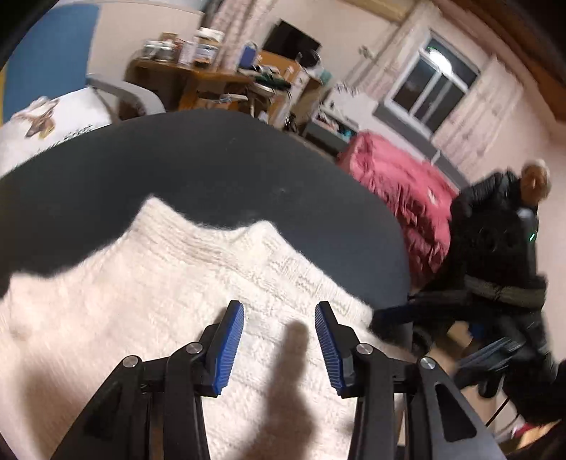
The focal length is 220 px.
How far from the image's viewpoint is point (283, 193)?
0.988 ft

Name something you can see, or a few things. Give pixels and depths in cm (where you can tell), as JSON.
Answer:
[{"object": "red bedspread", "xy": [402, 191], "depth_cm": 77.3}, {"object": "worktop", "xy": [219, 166], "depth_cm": 28.4}, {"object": "window", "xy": [432, 86]}, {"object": "cream knitted sweater", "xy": [148, 284]}, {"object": "cluttered wooden desk", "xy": [212, 80]}]

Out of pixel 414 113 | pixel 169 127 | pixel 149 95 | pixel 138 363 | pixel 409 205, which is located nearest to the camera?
pixel 138 363

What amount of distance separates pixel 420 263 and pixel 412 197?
0.914 ft

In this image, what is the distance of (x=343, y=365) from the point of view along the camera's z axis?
0.222 ft

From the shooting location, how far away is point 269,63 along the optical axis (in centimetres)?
153.0

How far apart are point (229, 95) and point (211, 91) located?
140 mm

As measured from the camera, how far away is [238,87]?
1151 millimetres

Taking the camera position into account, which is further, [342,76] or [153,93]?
[342,76]

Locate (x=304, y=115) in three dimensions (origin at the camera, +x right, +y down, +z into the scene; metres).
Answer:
(0.262, -1.413, 2.445)

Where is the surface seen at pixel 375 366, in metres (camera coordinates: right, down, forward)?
(0.033, 0.047, 0.062)

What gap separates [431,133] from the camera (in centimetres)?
214.6

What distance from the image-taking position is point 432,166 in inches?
83.52

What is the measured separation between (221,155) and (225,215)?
13.0cm

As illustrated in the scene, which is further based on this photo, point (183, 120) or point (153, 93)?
point (153, 93)

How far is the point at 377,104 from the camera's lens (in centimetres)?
217.7

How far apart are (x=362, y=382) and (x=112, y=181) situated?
27.2 cm

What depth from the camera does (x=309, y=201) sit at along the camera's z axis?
317 mm
